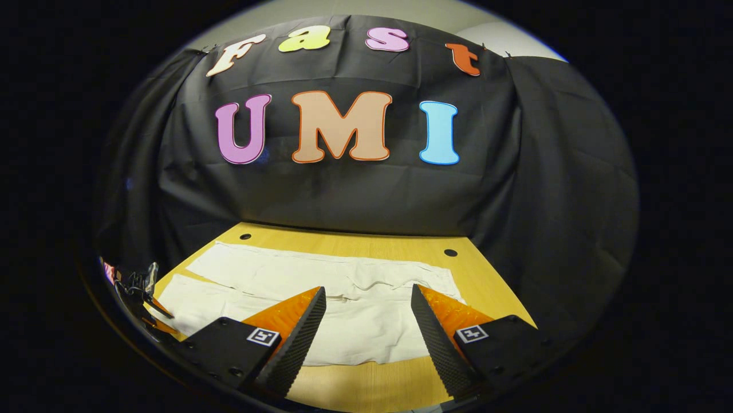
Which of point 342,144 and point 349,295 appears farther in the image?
point 342,144

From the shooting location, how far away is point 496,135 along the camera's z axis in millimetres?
559

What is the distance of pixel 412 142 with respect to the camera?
580mm

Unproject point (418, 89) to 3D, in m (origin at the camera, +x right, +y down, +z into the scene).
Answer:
(0.181, -0.490, 0.495)

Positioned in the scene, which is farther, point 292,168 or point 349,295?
point 292,168

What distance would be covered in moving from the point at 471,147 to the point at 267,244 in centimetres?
87.5

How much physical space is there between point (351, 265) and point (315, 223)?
26.5 centimetres

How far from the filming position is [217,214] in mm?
640

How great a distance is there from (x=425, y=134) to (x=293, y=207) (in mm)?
578

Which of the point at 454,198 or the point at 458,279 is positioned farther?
the point at 454,198

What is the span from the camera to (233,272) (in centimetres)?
41.2

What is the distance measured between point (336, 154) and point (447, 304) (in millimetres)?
583

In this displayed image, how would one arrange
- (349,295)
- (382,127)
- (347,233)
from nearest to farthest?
(349,295), (382,127), (347,233)

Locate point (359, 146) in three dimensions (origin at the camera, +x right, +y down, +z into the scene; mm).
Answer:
(-27, -244, 577)

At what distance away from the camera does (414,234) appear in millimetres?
740

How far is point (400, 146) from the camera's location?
0.586m

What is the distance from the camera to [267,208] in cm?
66.3

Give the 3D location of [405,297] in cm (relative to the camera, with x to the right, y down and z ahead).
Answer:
(9.5, 24.6, 40.8)

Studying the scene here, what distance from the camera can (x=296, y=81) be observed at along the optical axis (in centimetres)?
45.3

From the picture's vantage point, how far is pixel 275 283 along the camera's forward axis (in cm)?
41.6

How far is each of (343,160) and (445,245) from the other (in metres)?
0.541

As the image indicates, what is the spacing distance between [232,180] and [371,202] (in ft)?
1.920

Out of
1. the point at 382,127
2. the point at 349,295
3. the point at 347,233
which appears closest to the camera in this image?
the point at 349,295
